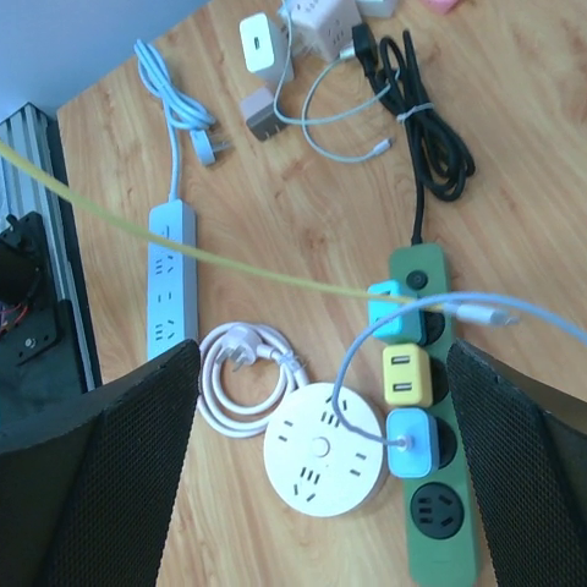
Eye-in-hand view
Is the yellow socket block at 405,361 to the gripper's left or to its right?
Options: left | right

right

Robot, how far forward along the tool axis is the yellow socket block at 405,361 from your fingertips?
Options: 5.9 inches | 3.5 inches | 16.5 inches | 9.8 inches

3.5 inches

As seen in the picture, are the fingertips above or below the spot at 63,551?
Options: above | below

above

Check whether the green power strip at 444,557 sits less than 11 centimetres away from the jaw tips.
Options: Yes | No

No

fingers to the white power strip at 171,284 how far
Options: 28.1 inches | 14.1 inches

14.1 inches

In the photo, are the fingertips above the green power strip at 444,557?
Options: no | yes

yes

